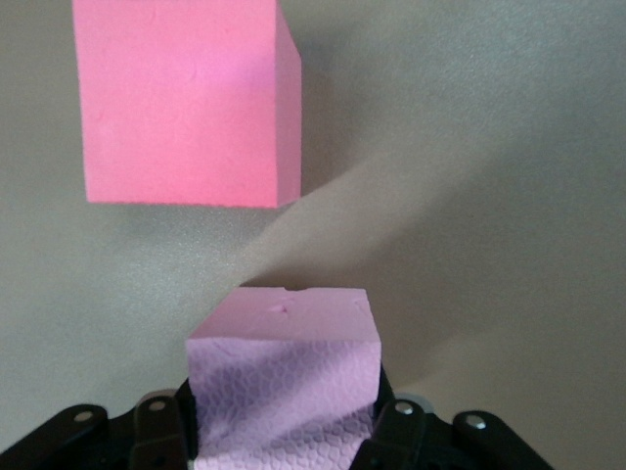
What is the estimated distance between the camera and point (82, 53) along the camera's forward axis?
11.0 centimetres

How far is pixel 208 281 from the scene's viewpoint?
0.593 feet

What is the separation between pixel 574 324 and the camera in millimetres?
172

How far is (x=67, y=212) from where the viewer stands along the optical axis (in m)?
0.181

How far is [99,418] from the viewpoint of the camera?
105mm

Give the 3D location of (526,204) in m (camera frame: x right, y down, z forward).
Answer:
(0.093, -0.015, 0.166)

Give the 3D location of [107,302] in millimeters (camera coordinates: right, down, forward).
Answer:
(-103, 31, 186)

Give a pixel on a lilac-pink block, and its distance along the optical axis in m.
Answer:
(281, 392), 0.121 m

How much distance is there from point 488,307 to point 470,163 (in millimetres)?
66

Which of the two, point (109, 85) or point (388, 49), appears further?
point (388, 49)

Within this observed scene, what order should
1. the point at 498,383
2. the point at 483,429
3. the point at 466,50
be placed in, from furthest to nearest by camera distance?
the point at 498,383, the point at 466,50, the point at 483,429

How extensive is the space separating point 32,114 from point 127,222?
0.066 m

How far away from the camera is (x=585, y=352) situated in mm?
174

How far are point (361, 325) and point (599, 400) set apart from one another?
133mm

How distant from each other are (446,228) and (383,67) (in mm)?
75

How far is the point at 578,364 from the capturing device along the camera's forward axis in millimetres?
175

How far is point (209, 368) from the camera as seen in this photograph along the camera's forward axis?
120mm

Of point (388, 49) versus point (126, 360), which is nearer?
point (388, 49)
